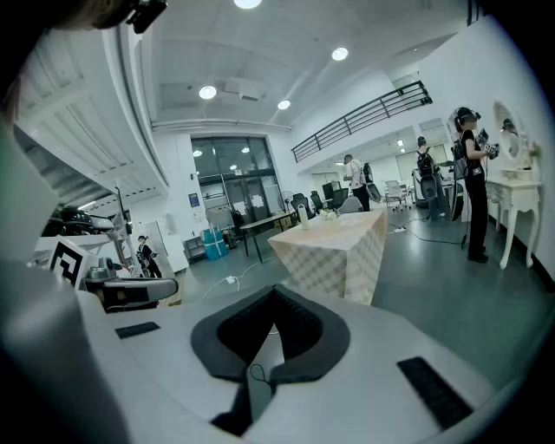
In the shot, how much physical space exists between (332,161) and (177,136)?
6429 mm

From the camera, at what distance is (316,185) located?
725.6 centimetres

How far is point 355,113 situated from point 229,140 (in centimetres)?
513.6

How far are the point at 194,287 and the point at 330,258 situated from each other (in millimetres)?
2529

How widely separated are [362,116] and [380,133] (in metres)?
0.956

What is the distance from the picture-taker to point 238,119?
15.387 ft

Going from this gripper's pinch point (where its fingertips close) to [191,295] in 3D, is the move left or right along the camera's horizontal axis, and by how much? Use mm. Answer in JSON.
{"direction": "left", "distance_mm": 1399}

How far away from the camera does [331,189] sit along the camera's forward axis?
3.590 m

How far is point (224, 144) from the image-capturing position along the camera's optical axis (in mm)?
4911

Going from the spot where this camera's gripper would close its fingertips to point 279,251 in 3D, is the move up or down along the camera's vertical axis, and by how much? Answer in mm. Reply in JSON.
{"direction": "down", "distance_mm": 190}

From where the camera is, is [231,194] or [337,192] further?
[231,194]

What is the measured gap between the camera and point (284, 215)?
9.511ft

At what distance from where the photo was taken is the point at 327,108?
427.6cm

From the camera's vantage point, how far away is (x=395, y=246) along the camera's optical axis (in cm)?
146.3

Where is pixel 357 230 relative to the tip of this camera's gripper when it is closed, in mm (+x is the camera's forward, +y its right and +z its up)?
(588, 489, -4)

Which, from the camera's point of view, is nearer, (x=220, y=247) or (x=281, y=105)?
(x=220, y=247)

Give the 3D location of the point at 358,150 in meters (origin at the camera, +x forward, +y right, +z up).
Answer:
(4.315, 3.280, 2.762)

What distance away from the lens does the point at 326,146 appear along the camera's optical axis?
4859 mm

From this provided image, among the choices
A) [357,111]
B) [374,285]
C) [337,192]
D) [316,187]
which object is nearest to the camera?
[374,285]

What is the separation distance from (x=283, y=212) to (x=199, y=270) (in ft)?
13.618

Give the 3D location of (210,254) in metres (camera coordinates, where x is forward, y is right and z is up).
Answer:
(3.430, -1.834, -0.963)

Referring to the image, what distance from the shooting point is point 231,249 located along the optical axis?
414.7 centimetres

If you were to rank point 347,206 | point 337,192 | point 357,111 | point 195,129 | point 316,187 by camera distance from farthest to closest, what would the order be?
point 316,187, point 195,129, point 357,111, point 337,192, point 347,206

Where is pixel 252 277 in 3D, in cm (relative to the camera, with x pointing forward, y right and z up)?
(195.4, -35.4, -90.5)

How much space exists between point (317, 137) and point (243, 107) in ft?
10.851

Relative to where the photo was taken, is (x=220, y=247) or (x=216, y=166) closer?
(x=220, y=247)

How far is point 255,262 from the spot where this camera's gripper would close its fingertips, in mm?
2596
